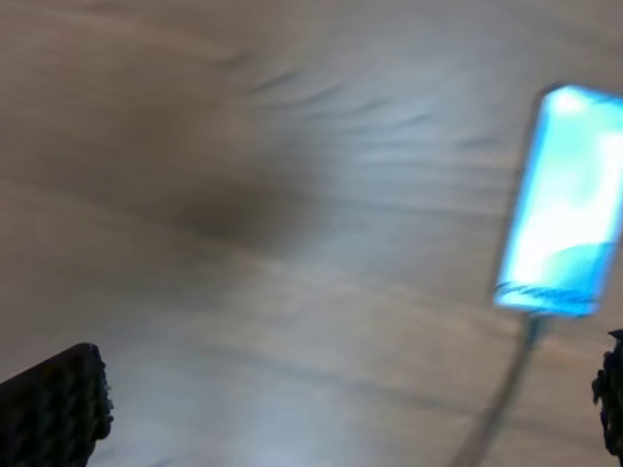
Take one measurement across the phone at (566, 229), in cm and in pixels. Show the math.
True size ≈ 16.0 cm
Endpoints: (546, 312), (600, 91)
Size in pixels = √((600 − 546)² + (312 − 91)²) = 228 px
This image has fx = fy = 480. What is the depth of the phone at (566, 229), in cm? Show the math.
Distance = focal length × true size ÷ size in pixels = 480 × 16.0 ÷ 228 = 33.7 cm
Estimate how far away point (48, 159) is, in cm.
30.1
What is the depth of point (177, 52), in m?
0.301
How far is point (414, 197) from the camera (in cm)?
33.2
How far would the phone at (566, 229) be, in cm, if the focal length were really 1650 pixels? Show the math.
Distance = focal length × true size ÷ size in pixels = 1650 × 16.0 ÷ 228 = 115.8 cm
